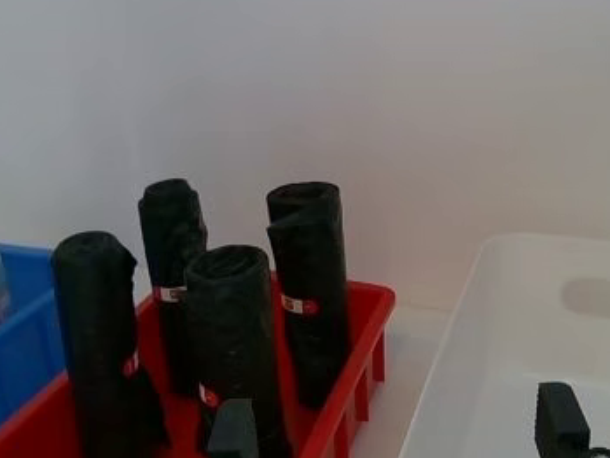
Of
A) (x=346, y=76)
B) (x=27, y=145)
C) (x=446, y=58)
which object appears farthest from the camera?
(x=27, y=145)

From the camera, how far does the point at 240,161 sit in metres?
0.620

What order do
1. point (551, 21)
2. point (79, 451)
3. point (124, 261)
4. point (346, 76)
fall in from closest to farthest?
1. point (124, 261)
2. point (79, 451)
3. point (551, 21)
4. point (346, 76)

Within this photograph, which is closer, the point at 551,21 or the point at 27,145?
the point at 551,21

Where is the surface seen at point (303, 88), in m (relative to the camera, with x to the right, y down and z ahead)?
(-0.001, -0.117, 0.569)

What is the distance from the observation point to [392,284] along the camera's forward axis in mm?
619

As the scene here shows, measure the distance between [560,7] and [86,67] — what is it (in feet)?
1.357

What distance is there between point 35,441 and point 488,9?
40.7 cm

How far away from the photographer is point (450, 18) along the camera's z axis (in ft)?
1.646

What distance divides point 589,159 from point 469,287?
0.570ft

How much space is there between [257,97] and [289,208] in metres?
0.189

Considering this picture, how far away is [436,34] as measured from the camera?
20.08 inches

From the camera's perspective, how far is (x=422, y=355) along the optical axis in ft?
1.817

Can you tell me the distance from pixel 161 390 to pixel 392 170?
24.7cm

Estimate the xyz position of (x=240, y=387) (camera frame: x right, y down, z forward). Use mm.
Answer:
(-33, 82, 370)

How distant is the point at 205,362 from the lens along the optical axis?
36.8 centimetres

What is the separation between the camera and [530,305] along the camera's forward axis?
19.13 inches

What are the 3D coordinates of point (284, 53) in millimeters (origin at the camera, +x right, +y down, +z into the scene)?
(-16, -144, 562)

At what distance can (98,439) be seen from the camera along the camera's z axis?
41.6 centimetres

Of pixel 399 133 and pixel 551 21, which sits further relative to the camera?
pixel 399 133

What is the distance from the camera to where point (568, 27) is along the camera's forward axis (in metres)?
0.472

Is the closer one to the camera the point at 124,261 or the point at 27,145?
the point at 124,261

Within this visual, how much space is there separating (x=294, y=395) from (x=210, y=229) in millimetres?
220
